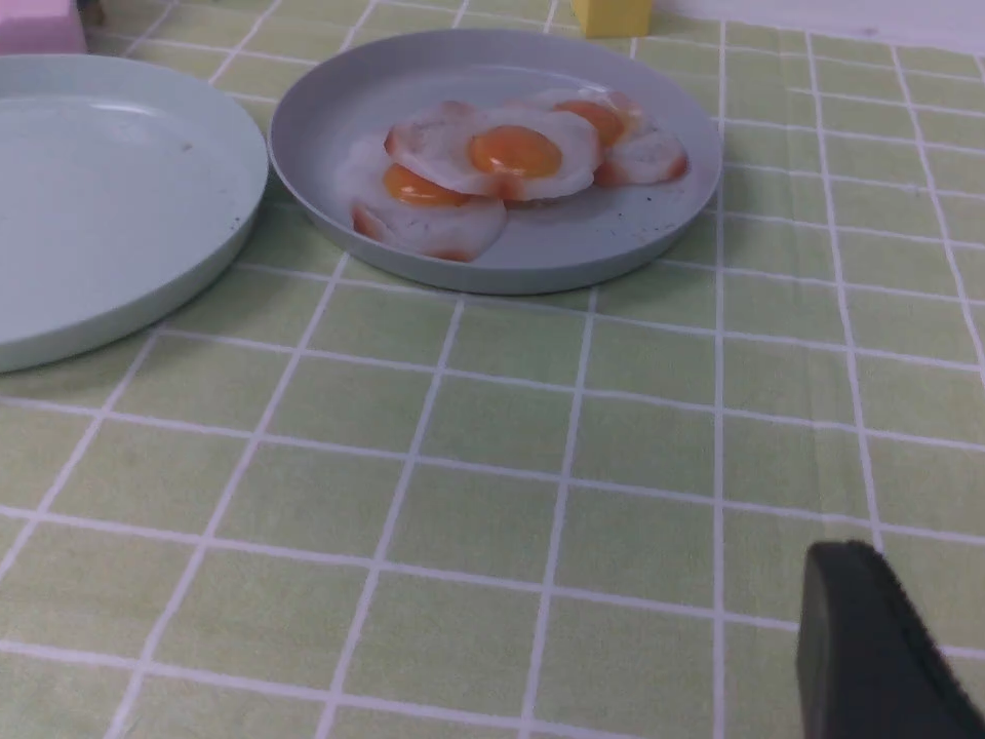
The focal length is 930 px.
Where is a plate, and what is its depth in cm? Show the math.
Pixel: (568, 244)
Opposite edges: (273, 162), (720, 162)
Span in pixels = 720 - 273 = 447 px
Real span ~ 18.6 cm
Distance from the camera = focal length * real span / span in pixels = 930 * 18.6 / 447 = 38.7 cm
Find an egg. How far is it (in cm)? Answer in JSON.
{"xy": [423, 219], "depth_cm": 36.0}
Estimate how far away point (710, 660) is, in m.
0.245
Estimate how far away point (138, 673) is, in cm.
23.1
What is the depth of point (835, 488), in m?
0.291
